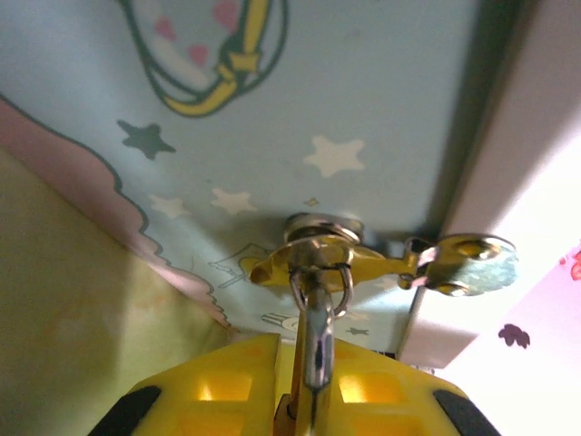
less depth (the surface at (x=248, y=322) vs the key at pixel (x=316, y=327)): The key at pixel (x=316, y=327).
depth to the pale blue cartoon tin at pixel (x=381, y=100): 37 millimetres.
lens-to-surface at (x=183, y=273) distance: 83 millimetres.
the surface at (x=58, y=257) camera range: 58 millimetres.
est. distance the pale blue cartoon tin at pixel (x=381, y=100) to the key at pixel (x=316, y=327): 33 millimetres.
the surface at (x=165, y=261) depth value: 78 millimetres.
